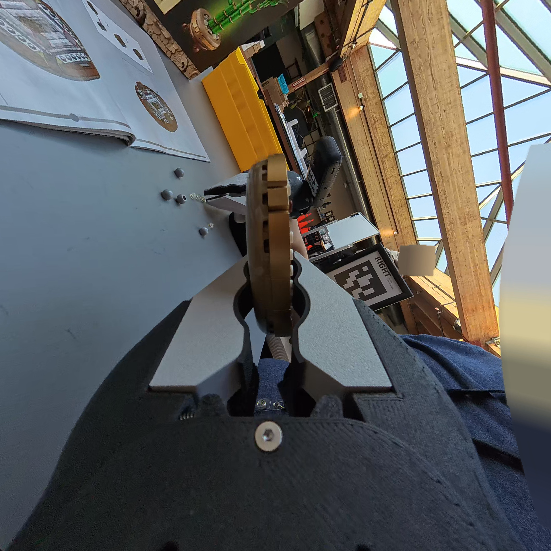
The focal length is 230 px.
which one closer to camera, the spot at pixel 220,112 or the spot at pixel 146,547? Answer in a sentence.
Between the spot at pixel 220,112 and the spot at pixel 146,547, the one closer to the camera is the spot at pixel 146,547.

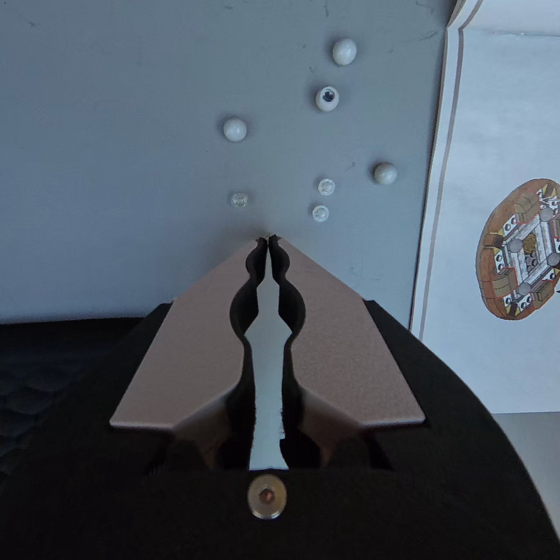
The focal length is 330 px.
which one closer to camera, the spot at pixel 417,297 or the spot at pixel 327,131? Answer in a sentence.
Between the spot at pixel 417,297 and the spot at pixel 327,131, the one closer to the camera is the spot at pixel 327,131.

